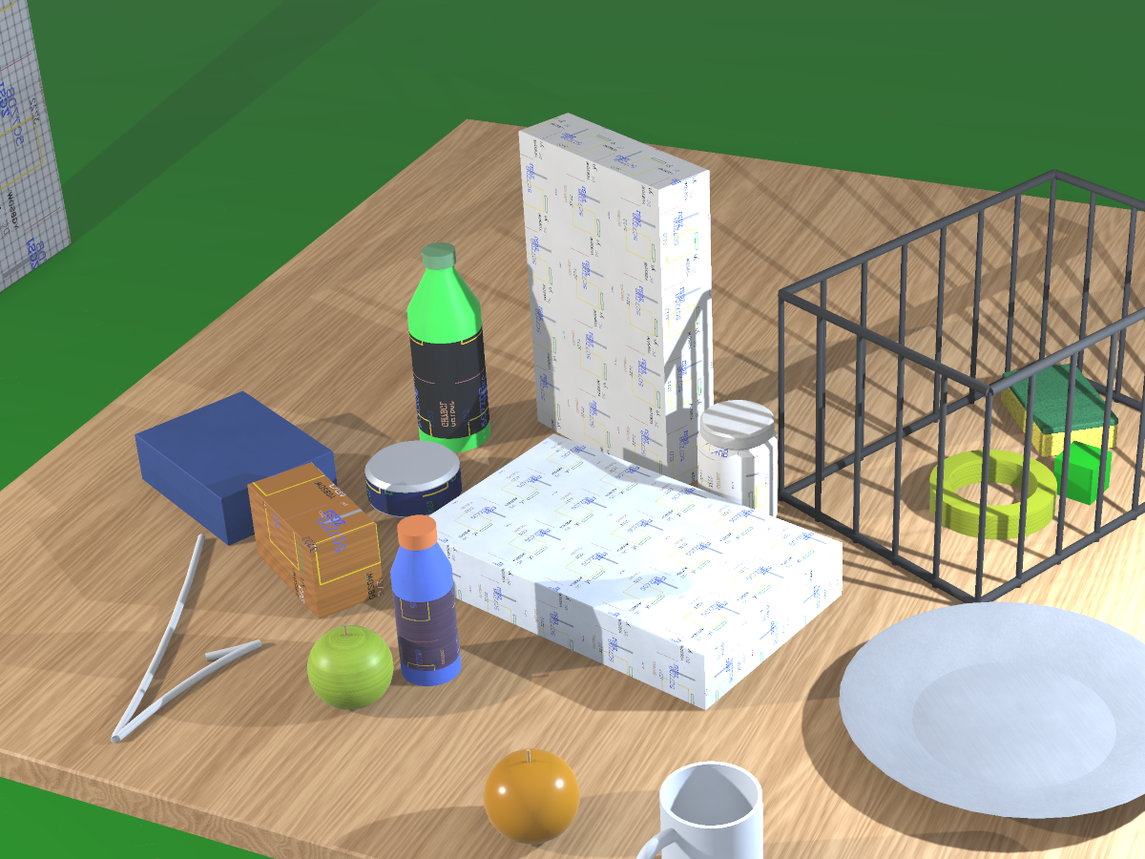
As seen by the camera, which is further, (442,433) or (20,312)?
(20,312)

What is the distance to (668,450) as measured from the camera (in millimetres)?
1905

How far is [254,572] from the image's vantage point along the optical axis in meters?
1.855

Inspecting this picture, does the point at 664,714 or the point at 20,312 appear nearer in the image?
the point at 664,714

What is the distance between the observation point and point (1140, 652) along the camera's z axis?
166.2 cm

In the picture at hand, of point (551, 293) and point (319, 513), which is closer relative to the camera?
point (319, 513)

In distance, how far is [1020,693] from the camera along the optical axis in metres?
1.653

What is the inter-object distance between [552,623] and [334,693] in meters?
0.192

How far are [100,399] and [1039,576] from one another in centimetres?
232.1

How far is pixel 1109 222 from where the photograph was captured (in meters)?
2.362

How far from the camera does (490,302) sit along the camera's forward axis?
2.272 metres

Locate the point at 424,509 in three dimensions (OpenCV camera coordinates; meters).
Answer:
(-0.131, 0.070, 1.907)

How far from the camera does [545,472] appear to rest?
1.871m

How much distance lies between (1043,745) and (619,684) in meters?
0.327

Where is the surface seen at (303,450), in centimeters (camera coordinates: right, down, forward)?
(-24.0, 1.8, 193.1)

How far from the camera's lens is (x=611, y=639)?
1697 mm

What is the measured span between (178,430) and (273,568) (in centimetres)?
19.6

